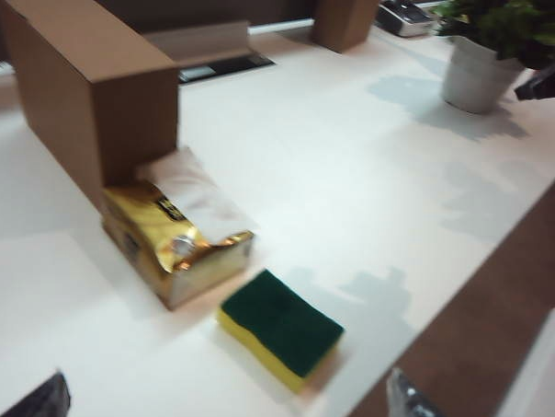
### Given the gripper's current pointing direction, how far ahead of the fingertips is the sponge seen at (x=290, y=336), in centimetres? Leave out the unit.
21.6

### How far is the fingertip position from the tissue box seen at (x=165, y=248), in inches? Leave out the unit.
12.0

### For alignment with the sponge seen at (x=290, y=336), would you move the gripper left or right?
right

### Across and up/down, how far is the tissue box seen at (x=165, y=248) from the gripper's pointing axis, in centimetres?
left by 8.9, down by 12.9

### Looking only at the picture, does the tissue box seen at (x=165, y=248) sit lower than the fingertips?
no

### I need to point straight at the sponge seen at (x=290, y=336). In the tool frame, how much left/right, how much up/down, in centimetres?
right by 2.7, down by 19.4

